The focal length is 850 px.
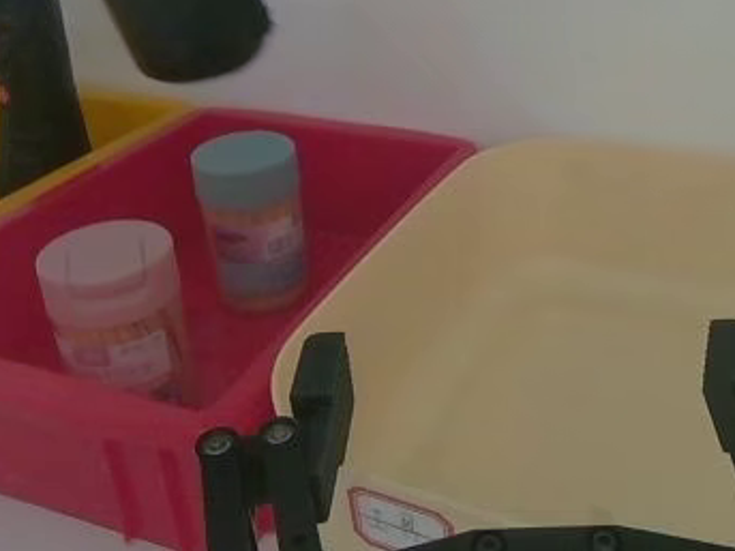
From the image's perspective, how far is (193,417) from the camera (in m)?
0.28

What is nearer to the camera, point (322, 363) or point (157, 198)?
point (322, 363)

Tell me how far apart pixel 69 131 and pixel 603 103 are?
0.30 m

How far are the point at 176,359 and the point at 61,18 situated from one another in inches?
8.99

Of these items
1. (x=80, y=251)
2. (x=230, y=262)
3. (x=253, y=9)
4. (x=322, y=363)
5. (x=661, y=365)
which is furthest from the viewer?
(x=230, y=262)

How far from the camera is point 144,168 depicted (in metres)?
0.47

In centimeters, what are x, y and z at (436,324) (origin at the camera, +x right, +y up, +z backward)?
(3.3, -2.3, -39.9)

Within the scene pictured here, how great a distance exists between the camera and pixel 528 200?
0.43m

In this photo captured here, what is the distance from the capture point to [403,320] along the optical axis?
369mm

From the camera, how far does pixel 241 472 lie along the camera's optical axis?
0.15m

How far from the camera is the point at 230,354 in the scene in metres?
0.41

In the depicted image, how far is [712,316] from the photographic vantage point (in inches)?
15.77

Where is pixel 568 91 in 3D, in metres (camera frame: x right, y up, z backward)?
(0.103, 0.094, -0.418)

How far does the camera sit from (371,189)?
47.3 centimetres

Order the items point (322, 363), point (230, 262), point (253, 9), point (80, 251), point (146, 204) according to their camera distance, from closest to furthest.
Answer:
point (322, 363) < point (253, 9) < point (80, 251) < point (230, 262) < point (146, 204)

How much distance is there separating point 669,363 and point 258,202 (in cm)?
20.6

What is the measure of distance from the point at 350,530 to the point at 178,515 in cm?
8.5

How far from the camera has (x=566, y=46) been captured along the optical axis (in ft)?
1.33

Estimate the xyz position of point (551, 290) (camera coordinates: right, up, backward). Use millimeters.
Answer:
(96, -8, -434)

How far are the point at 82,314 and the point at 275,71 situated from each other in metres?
0.21

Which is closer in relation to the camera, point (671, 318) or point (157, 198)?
point (671, 318)

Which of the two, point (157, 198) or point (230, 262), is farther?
point (157, 198)

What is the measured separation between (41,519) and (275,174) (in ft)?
0.56
